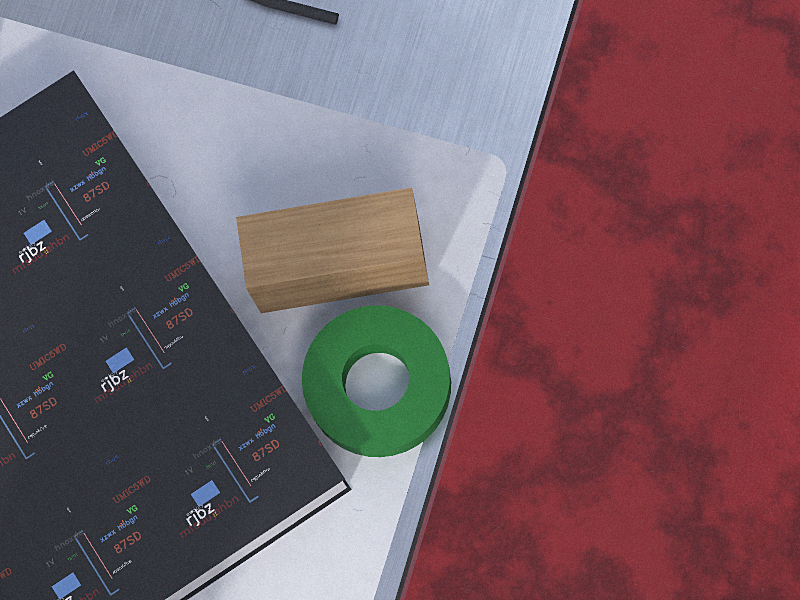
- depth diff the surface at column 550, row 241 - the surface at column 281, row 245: 0.760 meters
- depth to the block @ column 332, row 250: 0.908 meters
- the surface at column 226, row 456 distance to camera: 0.905 meters
